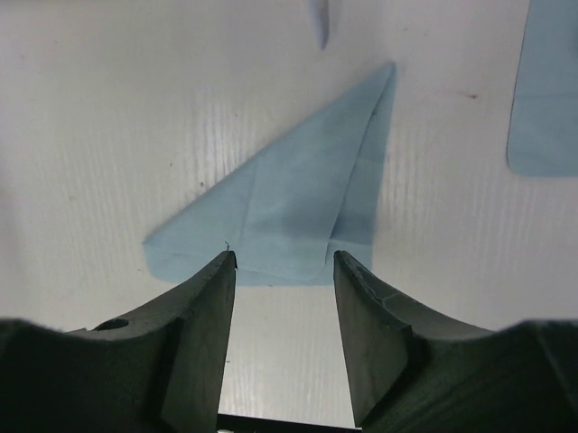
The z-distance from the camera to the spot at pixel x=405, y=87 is 17 cm.
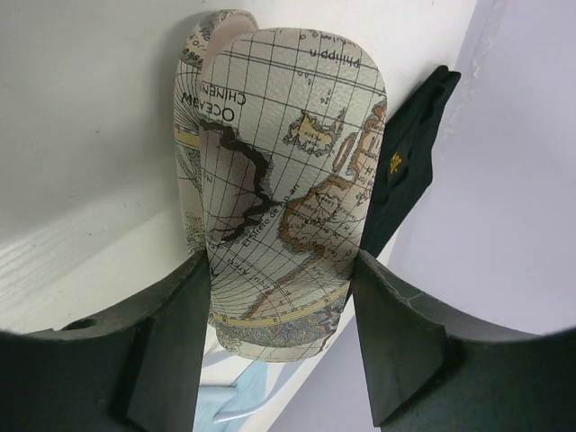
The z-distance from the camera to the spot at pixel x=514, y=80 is 45 cm.
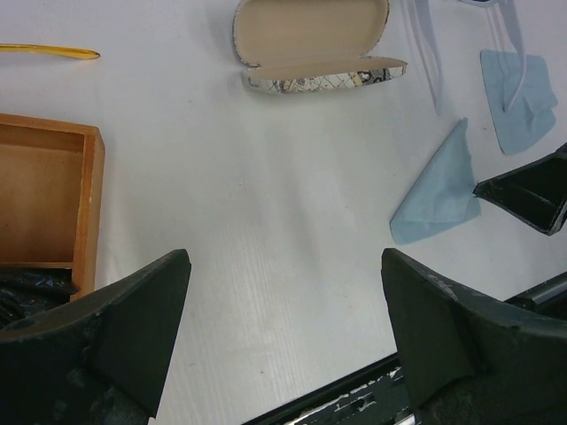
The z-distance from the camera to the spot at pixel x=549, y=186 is 28 cm.
